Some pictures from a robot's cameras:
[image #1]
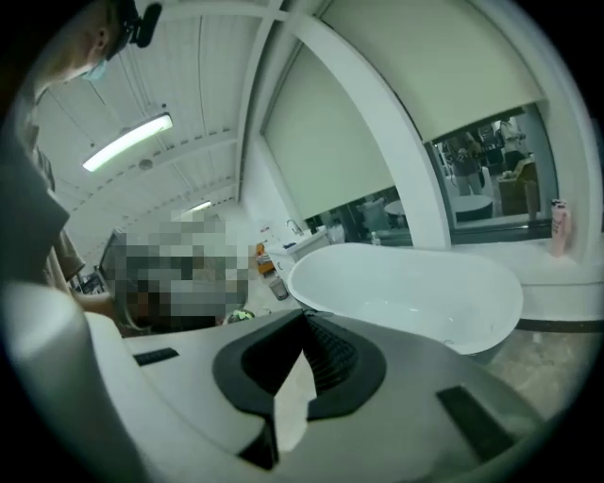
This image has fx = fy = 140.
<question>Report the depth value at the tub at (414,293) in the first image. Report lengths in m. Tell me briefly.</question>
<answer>About 0.74 m from the camera.</answer>
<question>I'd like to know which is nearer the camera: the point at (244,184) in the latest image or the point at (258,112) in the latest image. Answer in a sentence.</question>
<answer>That's the point at (258,112) in the latest image.</answer>
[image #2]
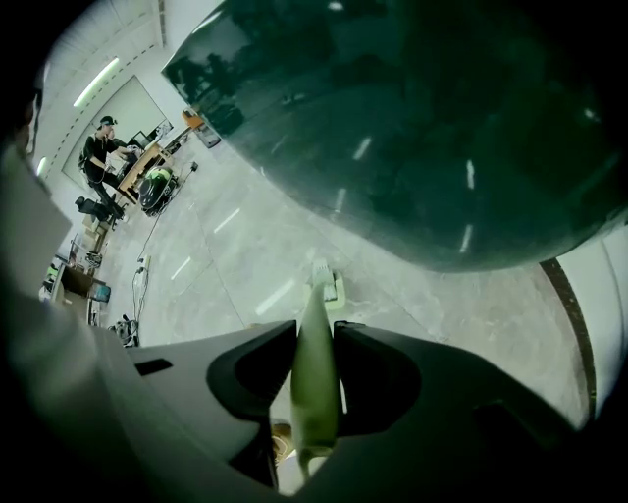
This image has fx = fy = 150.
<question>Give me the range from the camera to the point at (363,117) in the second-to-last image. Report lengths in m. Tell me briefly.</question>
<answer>Around 0.65 m.</answer>
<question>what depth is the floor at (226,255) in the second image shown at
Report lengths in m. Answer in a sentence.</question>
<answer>Its depth is about 0.54 m.</answer>
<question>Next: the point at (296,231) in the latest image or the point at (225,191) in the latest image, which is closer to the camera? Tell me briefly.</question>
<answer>The point at (296,231) in the latest image, I think.</answer>
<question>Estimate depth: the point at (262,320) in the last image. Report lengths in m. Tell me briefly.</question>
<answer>Close to 0.41 m.</answer>
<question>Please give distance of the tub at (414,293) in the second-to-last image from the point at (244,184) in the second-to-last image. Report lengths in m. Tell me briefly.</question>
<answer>Looks like 4.03 m.</answer>
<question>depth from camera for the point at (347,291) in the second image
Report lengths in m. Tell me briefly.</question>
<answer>Estimated at 0.41 m.</answer>
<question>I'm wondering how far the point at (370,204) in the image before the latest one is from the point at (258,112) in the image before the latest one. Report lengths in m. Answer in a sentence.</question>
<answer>It's about 1.87 m.</answer>
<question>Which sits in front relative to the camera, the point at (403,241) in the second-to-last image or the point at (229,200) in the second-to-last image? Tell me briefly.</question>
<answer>Closer: the point at (403,241) in the second-to-last image</answer>
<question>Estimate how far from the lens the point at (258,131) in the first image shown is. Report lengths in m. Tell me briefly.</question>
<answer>Roughly 1.88 m from the viewpoint.</answer>
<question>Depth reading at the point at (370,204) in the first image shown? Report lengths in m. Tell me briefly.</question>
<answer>1.38 m, roughly.</answer>
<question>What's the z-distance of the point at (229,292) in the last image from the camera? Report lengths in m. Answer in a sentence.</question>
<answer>That's 0.47 m.</answer>
